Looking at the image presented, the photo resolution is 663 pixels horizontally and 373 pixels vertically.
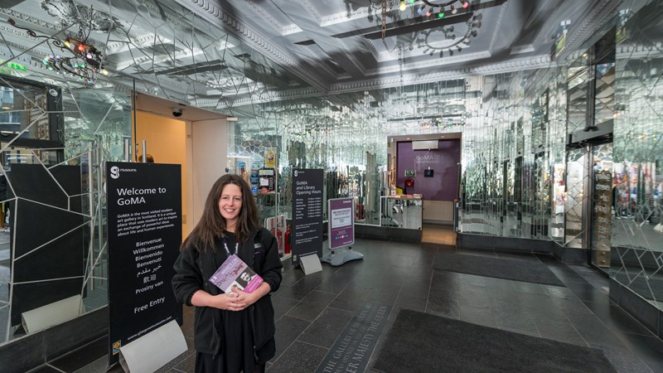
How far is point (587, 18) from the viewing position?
3.91 m

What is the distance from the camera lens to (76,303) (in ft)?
7.98

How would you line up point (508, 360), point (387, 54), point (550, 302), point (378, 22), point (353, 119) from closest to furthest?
1. point (508, 360)
2. point (550, 302)
3. point (378, 22)
4. point (387, 54)
5. point (353, 119)

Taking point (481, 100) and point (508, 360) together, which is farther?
point (481, 100)

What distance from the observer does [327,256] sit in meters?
4.76

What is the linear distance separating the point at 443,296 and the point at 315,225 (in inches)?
79.2

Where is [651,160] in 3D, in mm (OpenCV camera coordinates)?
(2901, -236, 2578)

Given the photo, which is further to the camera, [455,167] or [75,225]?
[455,167]

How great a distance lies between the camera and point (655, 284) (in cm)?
263

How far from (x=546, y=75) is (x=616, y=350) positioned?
179 inches

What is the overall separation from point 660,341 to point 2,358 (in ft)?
16.9

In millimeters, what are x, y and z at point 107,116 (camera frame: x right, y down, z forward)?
(-2059, -643, 2615)

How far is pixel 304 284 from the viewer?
3.72 m

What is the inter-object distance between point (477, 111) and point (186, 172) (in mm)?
5530

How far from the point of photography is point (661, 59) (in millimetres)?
2469

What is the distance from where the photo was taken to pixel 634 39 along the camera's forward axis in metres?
2.83

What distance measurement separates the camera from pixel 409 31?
416cm

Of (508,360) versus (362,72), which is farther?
(362,72)

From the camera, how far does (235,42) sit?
4.06 m

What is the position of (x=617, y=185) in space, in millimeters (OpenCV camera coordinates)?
(3173, -14, 3154)

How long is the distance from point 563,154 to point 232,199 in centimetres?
563

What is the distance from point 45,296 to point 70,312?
24 cm

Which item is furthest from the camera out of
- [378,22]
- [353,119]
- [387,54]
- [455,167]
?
[455,167]
